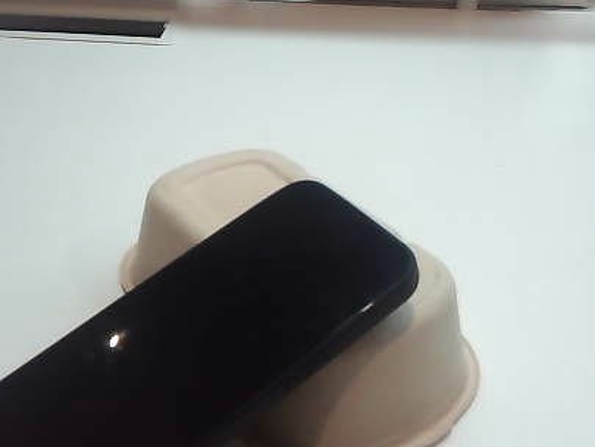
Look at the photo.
Euclidean the spot at pixel 243,358–the phone at pixel 188,369 - 19 millimeters
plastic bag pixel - plastic bag not visible
line length the spot at pixel 232,62 to the spot at pixel 417,36 - 196 millimeters
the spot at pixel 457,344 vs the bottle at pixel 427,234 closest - not in the image
upturned beige bowl pixel - 407,369
